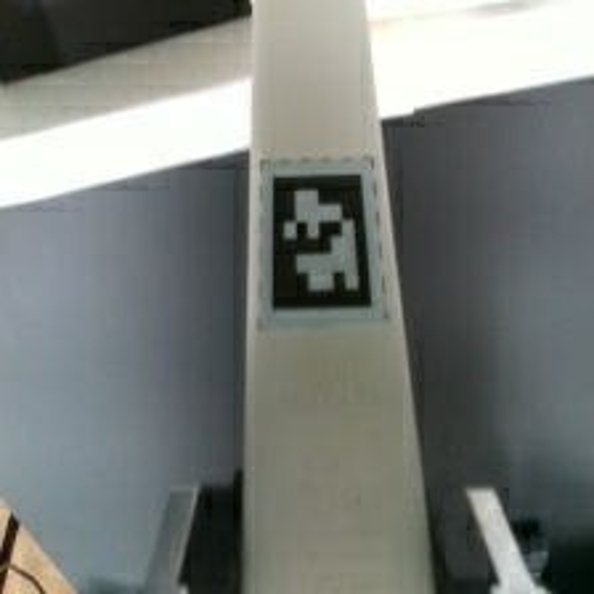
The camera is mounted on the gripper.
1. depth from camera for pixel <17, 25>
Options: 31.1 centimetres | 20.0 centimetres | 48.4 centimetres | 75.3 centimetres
20.0 centimetres
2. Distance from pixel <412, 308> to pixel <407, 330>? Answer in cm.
1.3 centimetres
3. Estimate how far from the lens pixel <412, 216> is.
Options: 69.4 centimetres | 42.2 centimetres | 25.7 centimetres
25.7 centimetres
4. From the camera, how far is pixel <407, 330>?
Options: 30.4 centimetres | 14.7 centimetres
30.4 centimetres
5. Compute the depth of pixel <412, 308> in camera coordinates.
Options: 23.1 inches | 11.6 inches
11.6 inches
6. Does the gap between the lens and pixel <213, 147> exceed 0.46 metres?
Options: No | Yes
No
